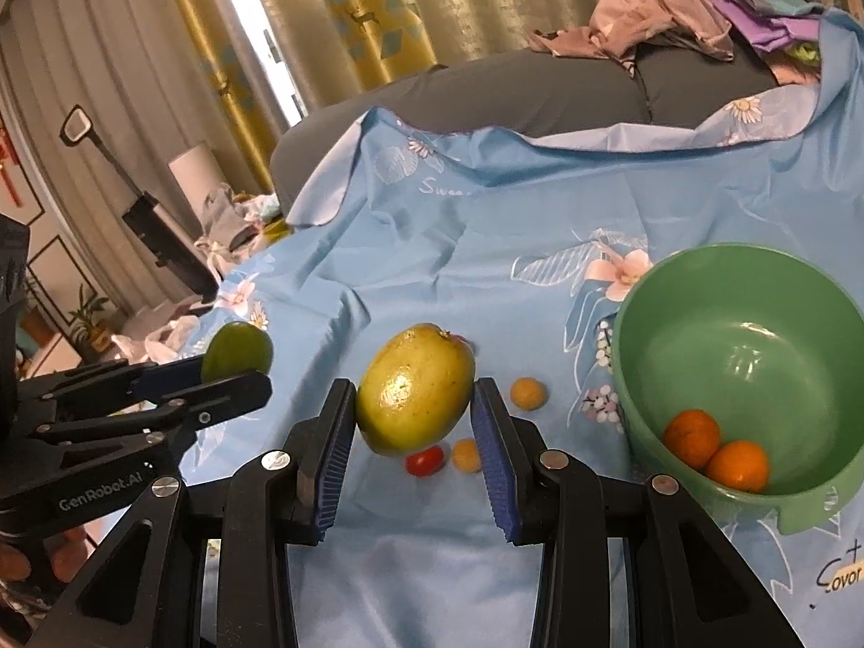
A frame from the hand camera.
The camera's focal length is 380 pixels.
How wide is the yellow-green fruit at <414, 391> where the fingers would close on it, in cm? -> 3.1 cm
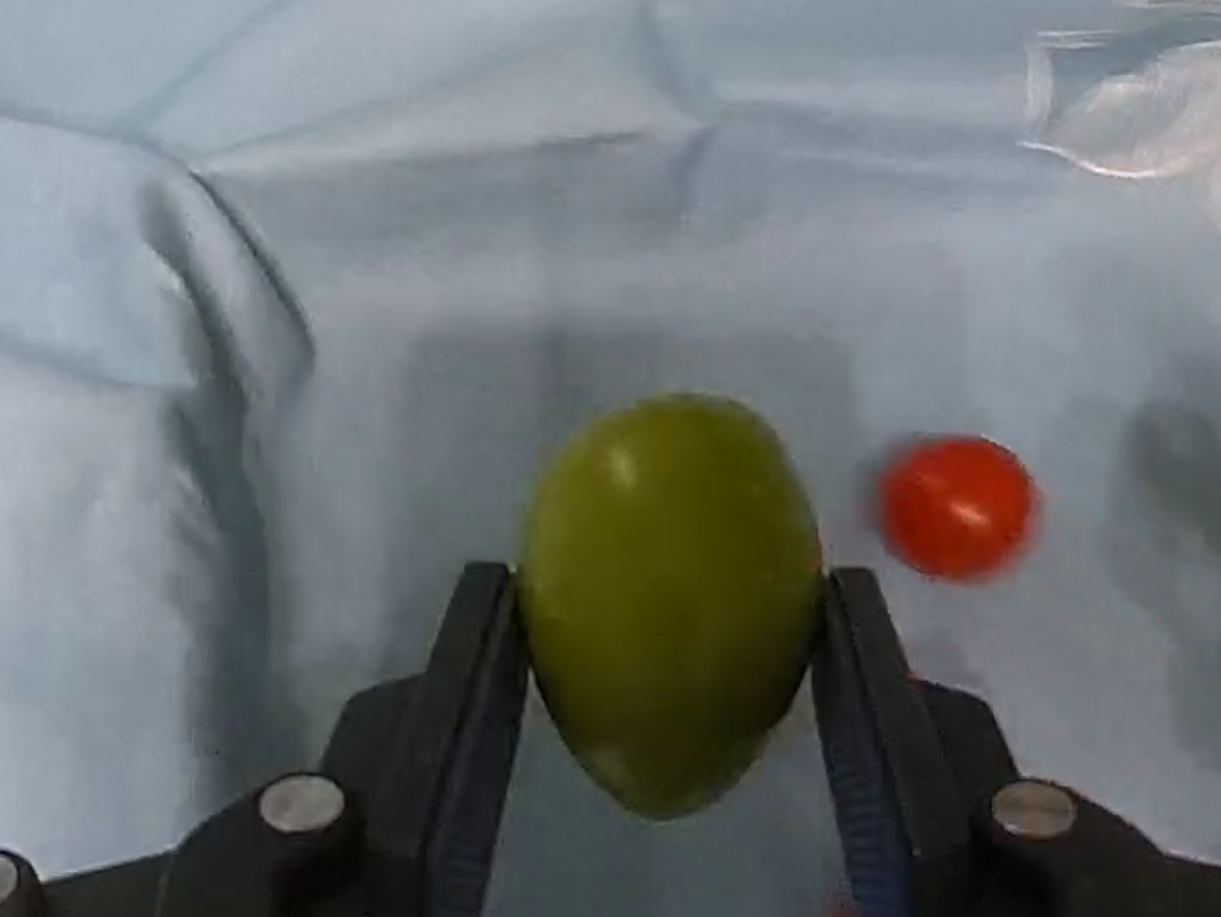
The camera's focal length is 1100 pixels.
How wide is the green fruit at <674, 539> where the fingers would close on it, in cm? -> 3.0 cm
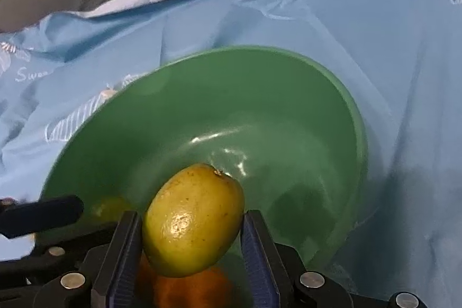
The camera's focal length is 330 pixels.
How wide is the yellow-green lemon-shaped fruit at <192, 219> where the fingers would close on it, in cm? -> 3.2 cm
